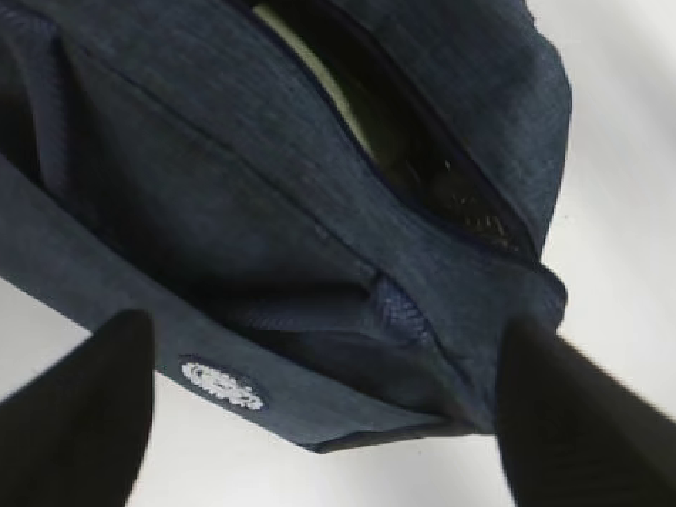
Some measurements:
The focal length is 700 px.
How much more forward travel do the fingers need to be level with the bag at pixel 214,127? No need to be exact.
63 mm.
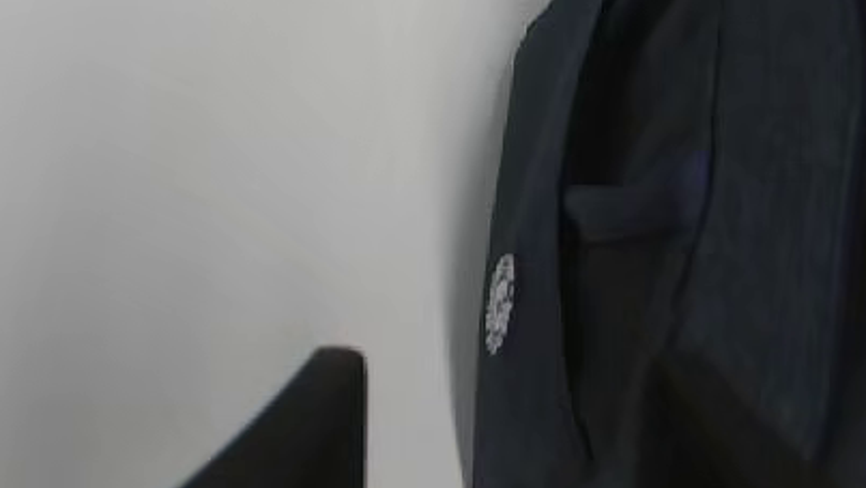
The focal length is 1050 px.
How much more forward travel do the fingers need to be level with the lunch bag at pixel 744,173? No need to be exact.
127 mm.
